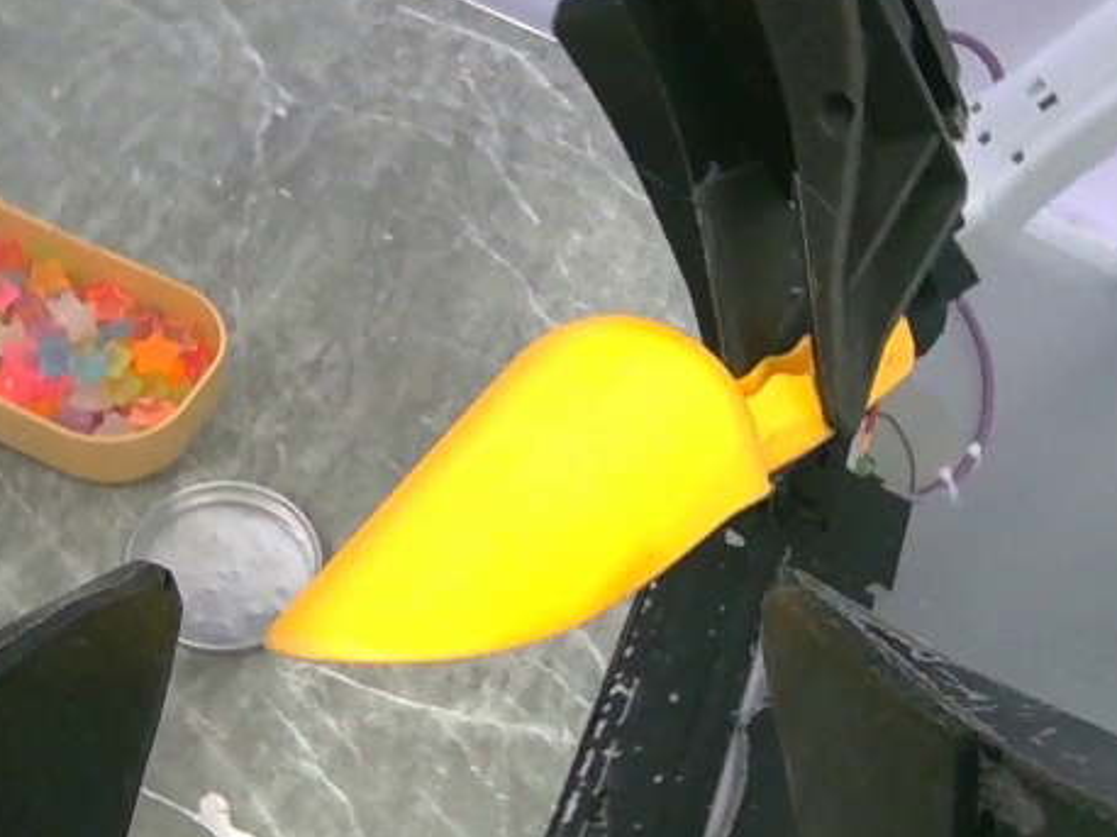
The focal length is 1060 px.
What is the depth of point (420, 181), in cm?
66.0
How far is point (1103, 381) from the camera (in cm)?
70.2
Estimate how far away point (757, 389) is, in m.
0.27
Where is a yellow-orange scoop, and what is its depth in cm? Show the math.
Pixel: (613, 447)
Edges: (474, 405), (616, 600)
Span in the image = √((616 - 474)² + (600 - 405)²) = 241 px
Physical span ≈ 4.4 cm
Depth = focal length · physical span / span in the image = 1060 · 4.4 / 241 = 19.4 cm
